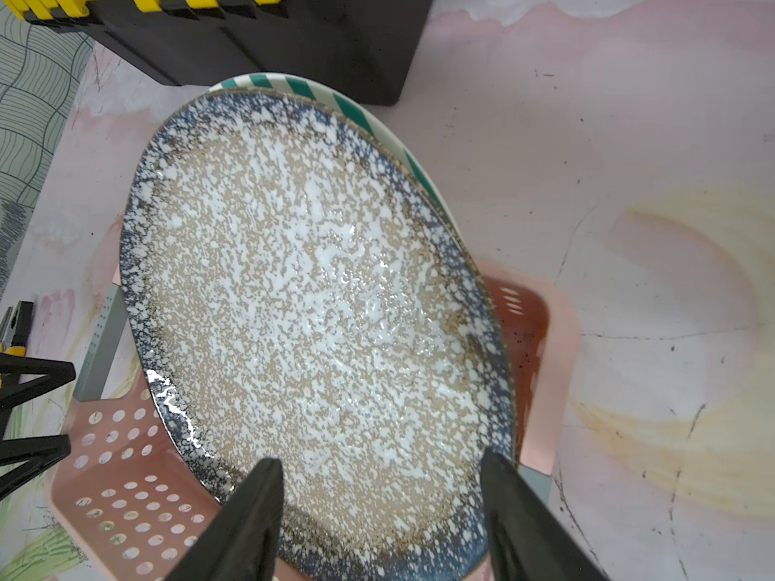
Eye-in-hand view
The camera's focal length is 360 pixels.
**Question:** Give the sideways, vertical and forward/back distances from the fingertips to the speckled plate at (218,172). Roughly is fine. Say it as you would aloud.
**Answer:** nine centimetres to the left, four centimetres up, thirteen centimetres forward

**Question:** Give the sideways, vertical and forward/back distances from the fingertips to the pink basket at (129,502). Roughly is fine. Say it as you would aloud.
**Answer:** eighteen centimetres to the left, seventeen centimetres down, ten centimetres forward

